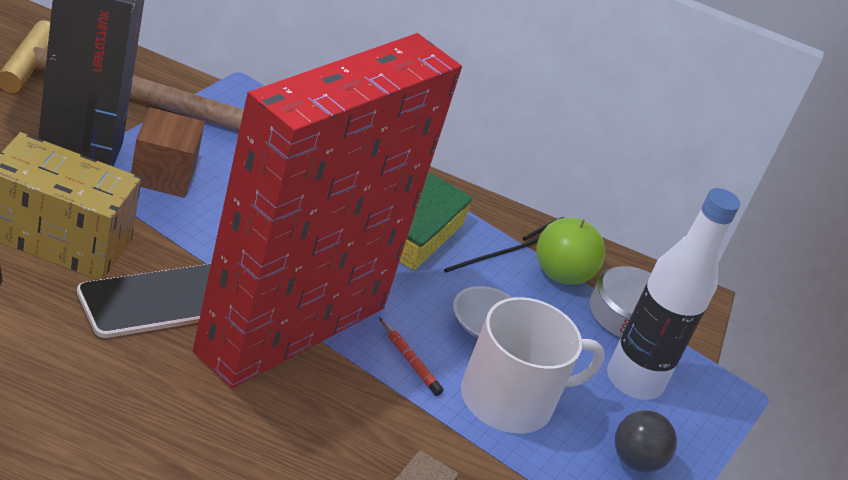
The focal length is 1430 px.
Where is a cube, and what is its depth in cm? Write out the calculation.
Pixel: (167, 151)
Endpoints: (156, 190), (175, 114)
Apparent size = sqrt((175 - 156)^2 + (190 - 114)^2) = 78 px
True size ≈ 7.9 cm
Distance = focal length * true size / apparent size = 1430 * 7.9 / 78 = 144.8 cm
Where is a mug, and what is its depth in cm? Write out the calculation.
Pixel: (516, 382)
Endpoints: (477, 417), (565, 315)
Apparent size = sqrt((565 - 477)^2 + (417 - 315)^2) = 135 px
True size ≈ 12.5 cm
Distance = focal length * true size / apparent size = 1430 * 12.5 / 135 = 132.4 cm
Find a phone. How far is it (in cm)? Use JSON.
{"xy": [144, 300], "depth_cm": 130.9}
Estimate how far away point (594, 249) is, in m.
1.458
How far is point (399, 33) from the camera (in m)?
1.921
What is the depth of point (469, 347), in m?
1.384
